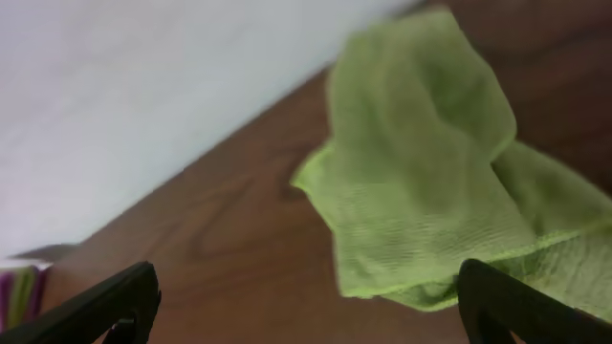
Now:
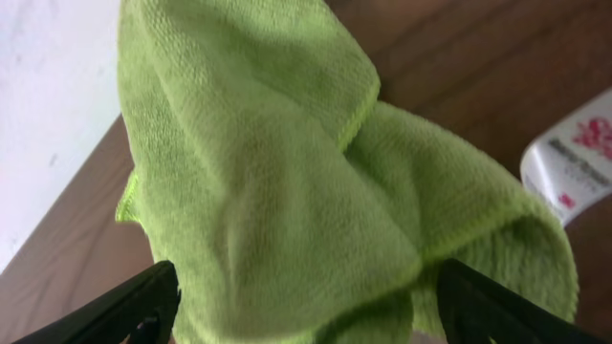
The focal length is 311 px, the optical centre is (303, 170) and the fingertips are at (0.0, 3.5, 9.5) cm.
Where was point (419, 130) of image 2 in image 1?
[544, 162]
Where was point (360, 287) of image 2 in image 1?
[497, 249]
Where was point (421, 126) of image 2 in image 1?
[546, 160]
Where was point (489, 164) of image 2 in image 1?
[597, 191]
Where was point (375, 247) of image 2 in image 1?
[509, 228]
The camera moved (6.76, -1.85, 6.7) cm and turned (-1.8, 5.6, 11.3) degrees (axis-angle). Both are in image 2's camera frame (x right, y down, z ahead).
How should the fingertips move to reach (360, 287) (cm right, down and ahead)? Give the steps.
In image 1: (497, 249)
Lens distortion: small
Corrected for the turn = (497, 249) rotated by (1.8, -5.6, -11.3) degrees = (466, 201)
Disparity in x = 466 - 360 = 106 px
Pixels from centre = 466 - 303 = 163 px
Depth = (focal length * move right - pixels from centre * move ahead) / disparity = (311 * 6.76 - 163 * 6.7) / 106 = (2102.36 - 1092.1) / 106 = 1010.26 / 106 = 9.5 cm
Right of the camera = (x - centre x) * depth / focal length = (360 - 303) * 9.5 / 311 = 1.7 cm
Down from the camera = (y - centre y) * depth / focal length = (287 - 170) * 9.5 / 311 = 3.6 cm
From the fingertips = (right, down, depth) - fingertips = (1.7, 3.6, 9.5) - (0.0, 3.5, 9.5) = (1.7, 0.1, 0.0) cm
Would the fingertips close on that exact spot? yes
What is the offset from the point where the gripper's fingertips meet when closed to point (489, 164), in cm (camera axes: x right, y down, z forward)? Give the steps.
In image 1: (597, 191)
Lens distortion: small
Corrected for the turn = (597, 191) rotated by (1.8, -5.6, -11.3) degrees = (542, 129)
Disparity in x = 542 - 489 = 53 px
Pixels from centre = 542 - 303 = 239 px
Depth = (focal length * move right - pixels from centre * move ahead) / disparity = (311 * 6.76 - 239 * 6.7) / 53 = (2102.36 - 1601.3) / 53 = 501.06 / 53 = 9.5 cm
Right of the camera = (x - centre x) * depth / focal length = (489 - 303) * 9.5 / 311 = 5.7 cm
Down from the camera = (y - centre y) * depth / focal length = (164 - 170) * 9.5 / 311 = -0.2 cm
From the fingertips = (right, down, depth) - fingertips = (5.7, -0.2, 9.5) - (0.0, 3.5, 9.5) = (5.7, -3.7, 0.0) cm
Would the fingertips close on that exact spot? no
